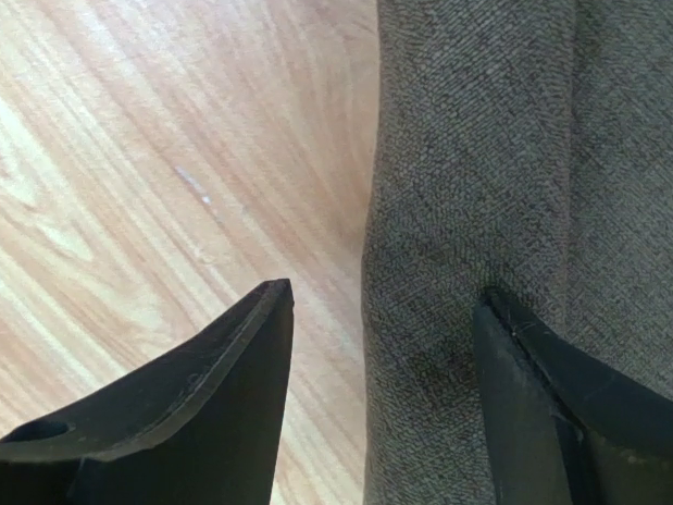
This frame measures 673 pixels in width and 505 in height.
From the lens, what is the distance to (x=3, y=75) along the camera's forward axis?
7.05 inches

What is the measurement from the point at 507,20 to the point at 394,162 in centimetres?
3.7

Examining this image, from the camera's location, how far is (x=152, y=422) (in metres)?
0.08

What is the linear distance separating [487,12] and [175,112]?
0.271 feet

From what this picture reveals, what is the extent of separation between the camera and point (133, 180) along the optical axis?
0.18m

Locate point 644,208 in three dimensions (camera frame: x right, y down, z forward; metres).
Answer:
(0.078, -0.011, 0.172)

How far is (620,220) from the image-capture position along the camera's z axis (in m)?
0.17

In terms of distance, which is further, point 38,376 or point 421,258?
point 38,376

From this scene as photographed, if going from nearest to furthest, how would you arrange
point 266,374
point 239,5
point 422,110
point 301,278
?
point 266,374, point 422,110, point 239,5, point 301,278

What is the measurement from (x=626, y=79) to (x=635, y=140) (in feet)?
0.05

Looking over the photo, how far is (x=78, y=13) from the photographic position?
171mm

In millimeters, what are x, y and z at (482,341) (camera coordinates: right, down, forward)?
(29, 18, 140)

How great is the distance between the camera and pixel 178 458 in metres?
0.08

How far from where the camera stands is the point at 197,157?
181 millimetres

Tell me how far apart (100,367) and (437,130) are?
0.398ft

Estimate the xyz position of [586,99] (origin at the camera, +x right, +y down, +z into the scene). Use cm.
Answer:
(6.1, -3.7, 16.4)

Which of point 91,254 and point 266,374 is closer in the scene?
point 266,374

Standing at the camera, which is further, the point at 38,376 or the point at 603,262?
the point at 38,376

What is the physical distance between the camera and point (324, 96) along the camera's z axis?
17.2 centimetres

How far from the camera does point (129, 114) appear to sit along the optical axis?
0.18 m

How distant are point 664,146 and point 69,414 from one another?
0.477 feet

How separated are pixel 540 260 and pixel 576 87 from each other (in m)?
0.04

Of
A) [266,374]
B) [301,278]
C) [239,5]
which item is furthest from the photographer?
[301,278]
